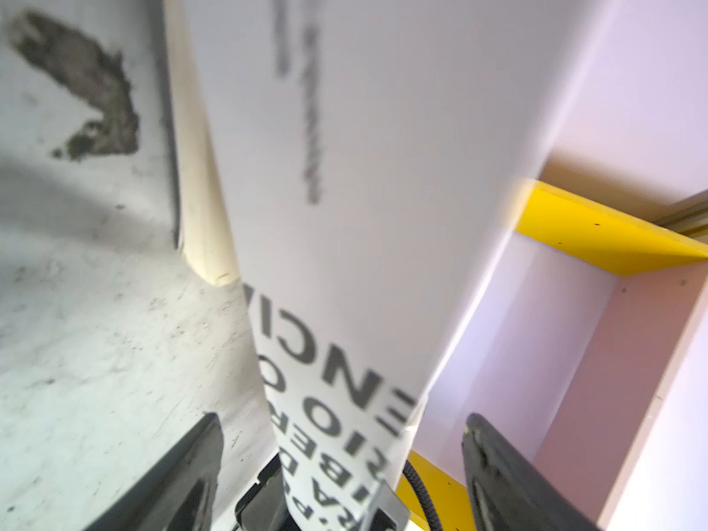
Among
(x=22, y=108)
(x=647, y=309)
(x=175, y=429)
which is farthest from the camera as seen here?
(x=647, y=309)

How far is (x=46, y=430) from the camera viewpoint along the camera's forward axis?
97 millimetres

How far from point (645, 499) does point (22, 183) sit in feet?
2.890

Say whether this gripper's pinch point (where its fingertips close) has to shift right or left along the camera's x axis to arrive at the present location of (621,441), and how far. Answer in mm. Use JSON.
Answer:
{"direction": "right", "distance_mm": 368}

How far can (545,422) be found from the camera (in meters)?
0.603

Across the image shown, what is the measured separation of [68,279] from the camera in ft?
0.273

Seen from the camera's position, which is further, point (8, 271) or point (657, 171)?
point (657, 171)

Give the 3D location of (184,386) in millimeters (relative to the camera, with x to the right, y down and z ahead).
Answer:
(-89, 59, 155)

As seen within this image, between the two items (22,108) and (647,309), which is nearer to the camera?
(22,108)

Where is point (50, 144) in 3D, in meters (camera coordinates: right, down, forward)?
(-0.071, -0.027, 0.067)

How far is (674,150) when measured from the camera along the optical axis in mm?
382

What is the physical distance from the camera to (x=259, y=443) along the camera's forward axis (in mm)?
314

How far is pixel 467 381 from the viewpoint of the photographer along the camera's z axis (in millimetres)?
642

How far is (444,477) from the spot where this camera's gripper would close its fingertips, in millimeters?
652

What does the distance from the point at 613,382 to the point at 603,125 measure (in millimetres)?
366

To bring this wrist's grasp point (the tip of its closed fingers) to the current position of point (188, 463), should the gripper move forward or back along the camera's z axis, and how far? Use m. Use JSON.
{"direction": "back", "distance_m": 0.022}

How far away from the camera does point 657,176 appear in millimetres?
432

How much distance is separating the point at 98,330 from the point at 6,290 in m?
0.031

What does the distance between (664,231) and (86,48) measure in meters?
0.613

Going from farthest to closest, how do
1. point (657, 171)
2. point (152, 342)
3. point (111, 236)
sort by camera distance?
point (657, 171) > point (152, 342) > point (111, 236)

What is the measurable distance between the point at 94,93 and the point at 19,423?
9.3cm

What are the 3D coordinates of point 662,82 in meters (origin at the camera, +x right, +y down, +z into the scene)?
(0.321, -0.178, 0.318)

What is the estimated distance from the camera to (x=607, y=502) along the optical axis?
1.319ft

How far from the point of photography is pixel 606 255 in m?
0.557

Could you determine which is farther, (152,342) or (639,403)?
(639,403)

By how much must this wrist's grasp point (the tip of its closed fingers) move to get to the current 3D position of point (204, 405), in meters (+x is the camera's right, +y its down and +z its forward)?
(-0.088, 0.030, 0.087)

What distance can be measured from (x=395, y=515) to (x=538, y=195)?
0.483m
